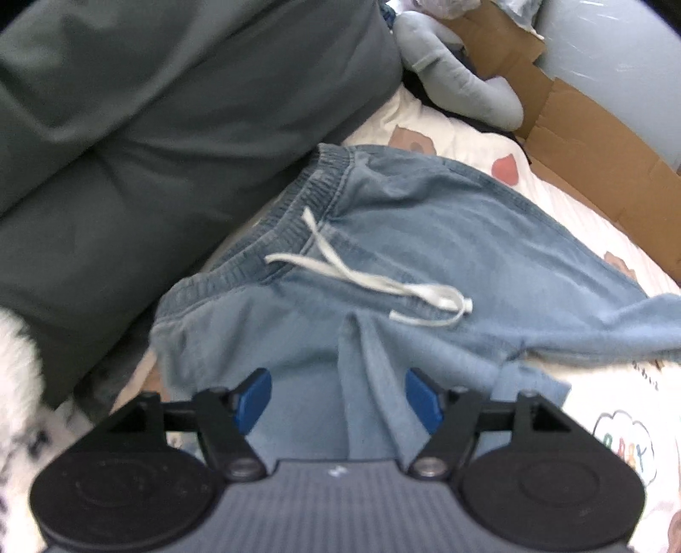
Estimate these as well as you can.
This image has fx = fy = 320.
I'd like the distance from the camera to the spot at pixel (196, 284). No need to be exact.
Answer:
It's roughly 11 inches from the lens.
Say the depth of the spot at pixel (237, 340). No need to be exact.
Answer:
Around 11 inches.
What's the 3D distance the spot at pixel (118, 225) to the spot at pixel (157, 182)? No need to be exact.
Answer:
Just about 2 inches.
